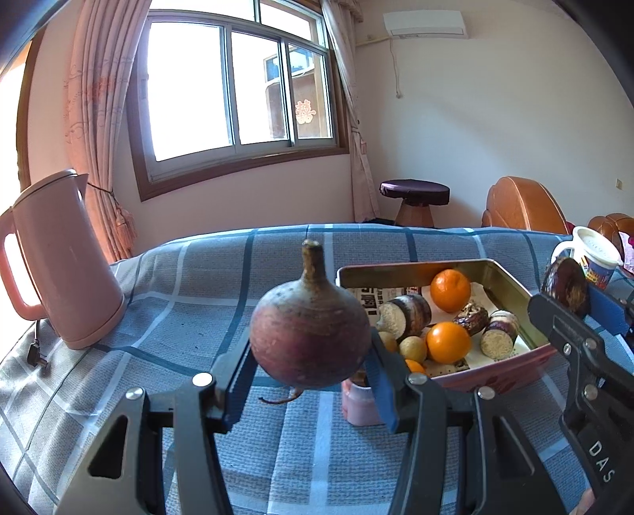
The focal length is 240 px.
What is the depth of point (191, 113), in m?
0.972
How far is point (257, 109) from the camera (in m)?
1.318
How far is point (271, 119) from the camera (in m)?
1.432
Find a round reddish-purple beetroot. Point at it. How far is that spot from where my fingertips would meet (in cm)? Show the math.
Where the fingertips would meet: at (309, 334), depth ≈ 13.1 cm
Round reddish-purple beetroot: at (309, 336), depth ≈ 8.3 cm
Ahead = object depth - fingertip depth = 8.3 - 13.1 = -4.8 cm
Right of the fingertips ≈ 0.0 cm
Down from the fingertips ≈ -1.2 cm
Straight-line distance = √(ahead² + right² + down²) = √((-4.8)² + 0.0² + (-1.2)²) = 4.9 cm
